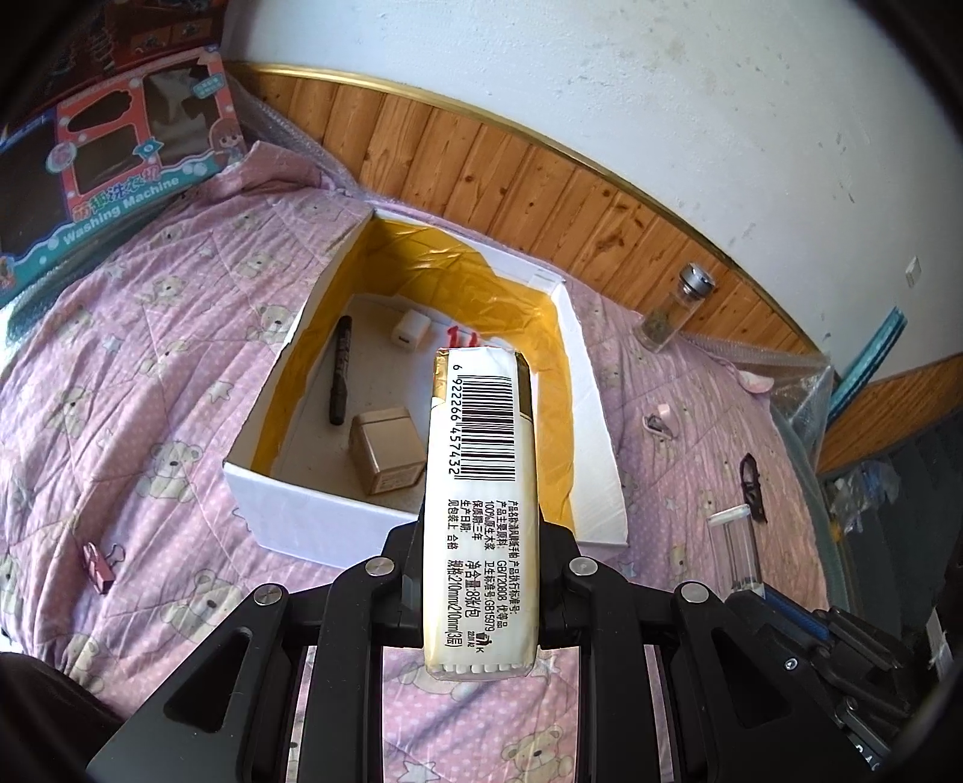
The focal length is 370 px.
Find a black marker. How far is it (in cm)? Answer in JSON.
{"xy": [340, 377], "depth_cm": 32.4}
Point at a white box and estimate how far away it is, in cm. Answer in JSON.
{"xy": [283, 494], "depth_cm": 14.9}
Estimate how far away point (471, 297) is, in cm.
41.3
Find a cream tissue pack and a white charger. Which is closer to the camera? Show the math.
Cream tissue pack: at (479, 482), depth ≈ 7.6 cm
White charger: at (411, 330), depth ≈ 39.0 cm
Comparison: 7.6 < 39.0
Closer to the camera: cream tissue pack
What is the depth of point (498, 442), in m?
0.080
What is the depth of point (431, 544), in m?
0.070
